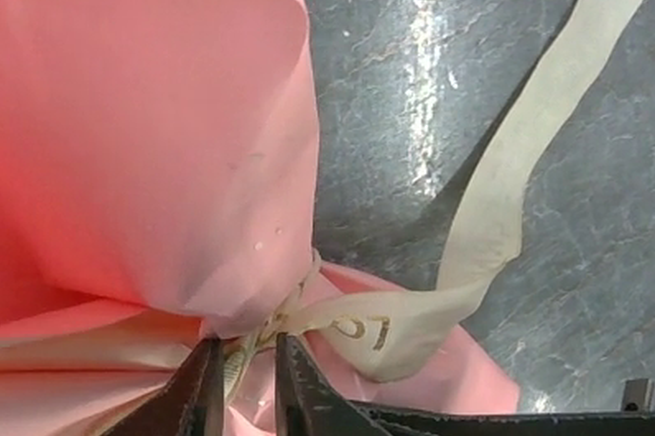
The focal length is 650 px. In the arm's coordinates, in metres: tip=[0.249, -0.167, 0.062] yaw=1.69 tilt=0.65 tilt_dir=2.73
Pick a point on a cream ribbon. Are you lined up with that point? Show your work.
Cream ribbon: at (384, 333)
Going straight down, the gripper lands at: (238, 339)
Offset right in the picture ≈ 0.035 m
Offset up in the picture ≈ -0.001 m
Picture right, in the arm's axes = (cos(yaw), sin(yaw)) = (cos(1.69), sin(1.69)) = (-0.119, 0.993)
Picture up, in the arm's axes = (-sin(yaw), cos(yaw)) = (-0.993, -0.119)
Move = offset right × picture right + offset up × picture up = 0.035 × (-0.119, 0.993) + (-0.001) × (-0.993, -0.119) = (-0.003, 0.035) m
Target = tip + move = (0.249, -0.167) + (-0.003, 0.035) = (0.246, -0.132) m
Distance to move = √((-0.003)² + 0.035²) = 0.035 m
Lined up (within 0.02 m)? 0.035 ≥ 0.02, so no
